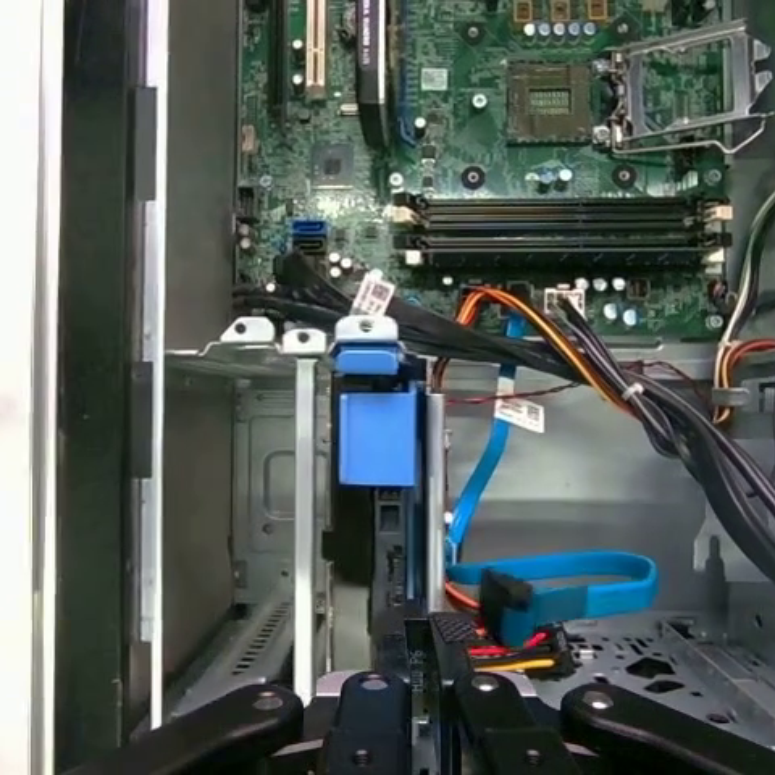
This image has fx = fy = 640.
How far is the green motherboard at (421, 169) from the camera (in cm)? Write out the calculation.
Real span ≈ 24.4 cm
Endpoints: (239, 169), (725, 169)
Apparent span = 725 - 239 = 486 px
Distance from the camera = focal length * real span / apparent span = 640 * 24.4 / 486 = 32.1 cm
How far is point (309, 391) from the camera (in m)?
0.19
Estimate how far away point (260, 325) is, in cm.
18.3
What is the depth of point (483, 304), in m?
0.29
